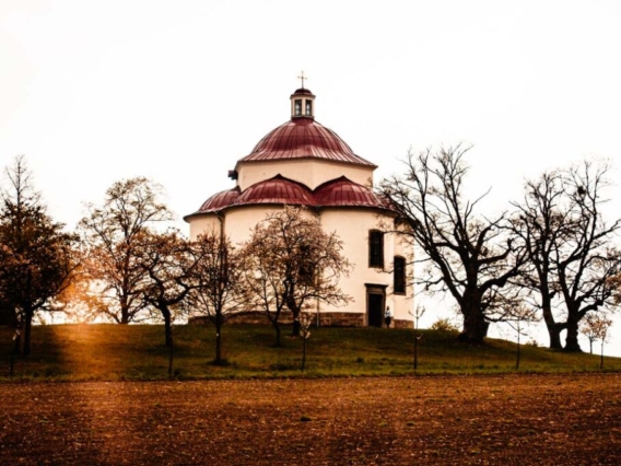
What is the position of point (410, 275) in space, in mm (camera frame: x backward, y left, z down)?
(-56684, -5557, 2338)

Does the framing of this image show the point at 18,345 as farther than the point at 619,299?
No

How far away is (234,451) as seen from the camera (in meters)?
19.3

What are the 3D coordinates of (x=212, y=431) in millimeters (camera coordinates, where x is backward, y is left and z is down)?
(-21690, 2086, 4231)

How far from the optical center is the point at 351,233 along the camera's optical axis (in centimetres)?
6164

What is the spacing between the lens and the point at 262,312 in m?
59.0

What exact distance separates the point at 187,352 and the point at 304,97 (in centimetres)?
2892

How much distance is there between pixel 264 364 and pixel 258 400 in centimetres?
1453

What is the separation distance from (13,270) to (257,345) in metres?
12.3

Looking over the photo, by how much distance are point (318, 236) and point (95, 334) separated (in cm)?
1338

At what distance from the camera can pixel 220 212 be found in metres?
64.7

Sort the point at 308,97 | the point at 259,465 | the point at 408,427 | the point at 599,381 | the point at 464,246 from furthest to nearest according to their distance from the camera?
1. the point at 308,97
2. the point at 464,246
3. the point at 599,381
4. the point at 408,427
5. the point at 259,465

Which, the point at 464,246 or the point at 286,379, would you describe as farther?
the point at 464,246

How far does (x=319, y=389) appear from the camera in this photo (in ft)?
103

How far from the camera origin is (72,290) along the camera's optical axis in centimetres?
4983

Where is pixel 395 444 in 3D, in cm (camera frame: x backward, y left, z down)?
(-2006, -167, 416)

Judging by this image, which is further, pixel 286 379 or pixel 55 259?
pixel 55 259

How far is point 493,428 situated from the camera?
22109mm

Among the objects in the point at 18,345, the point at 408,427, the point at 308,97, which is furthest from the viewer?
the point at 308,97

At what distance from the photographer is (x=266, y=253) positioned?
2113 inches

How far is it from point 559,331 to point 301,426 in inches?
1557

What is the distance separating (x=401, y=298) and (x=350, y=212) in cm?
661

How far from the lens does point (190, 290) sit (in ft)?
166
